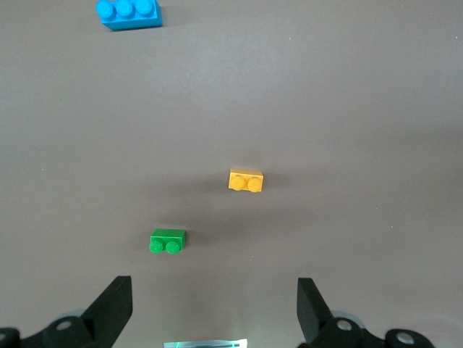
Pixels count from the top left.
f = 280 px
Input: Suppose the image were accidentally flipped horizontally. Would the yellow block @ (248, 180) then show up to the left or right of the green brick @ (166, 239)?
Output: left
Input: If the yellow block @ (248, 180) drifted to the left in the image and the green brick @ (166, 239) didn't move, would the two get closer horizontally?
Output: yes
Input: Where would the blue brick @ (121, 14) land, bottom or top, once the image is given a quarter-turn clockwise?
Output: top
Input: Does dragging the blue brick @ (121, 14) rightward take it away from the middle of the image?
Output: no
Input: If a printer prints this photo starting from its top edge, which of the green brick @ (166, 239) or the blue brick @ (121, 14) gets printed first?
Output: the blue brick
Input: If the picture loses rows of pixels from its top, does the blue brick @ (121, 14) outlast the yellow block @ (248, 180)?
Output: no
